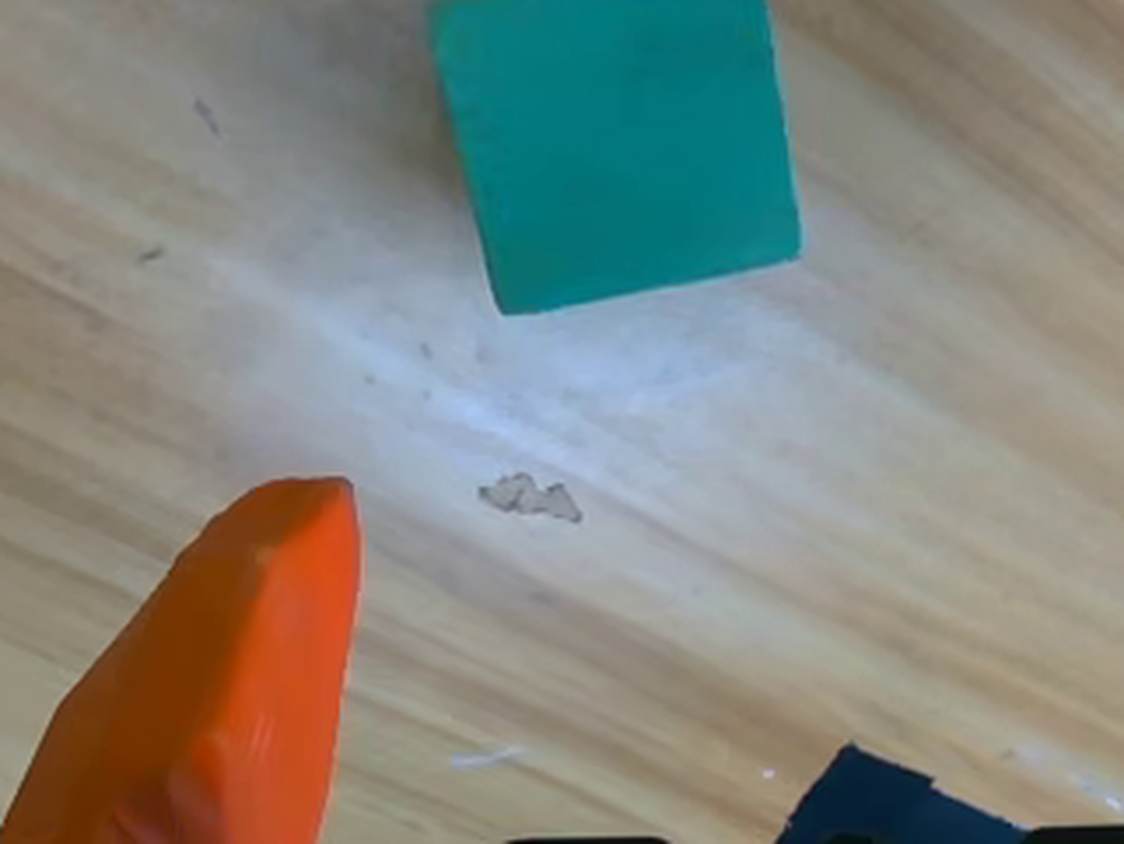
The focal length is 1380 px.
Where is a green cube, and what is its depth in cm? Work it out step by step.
Pixel: (614, 120)
Endpoints: (460, 153), (782, 89)
Size in pixels = √((782 − 460)² + (153 − 89)²) = 328 px
True size ≈ 4.0 cm
Depth = focal length × true size / size in pixels = 1380 × 4.0 / 328 = 16.8 cm
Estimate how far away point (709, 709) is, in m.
0.25
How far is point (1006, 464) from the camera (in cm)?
23.8
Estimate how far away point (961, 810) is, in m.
0.27
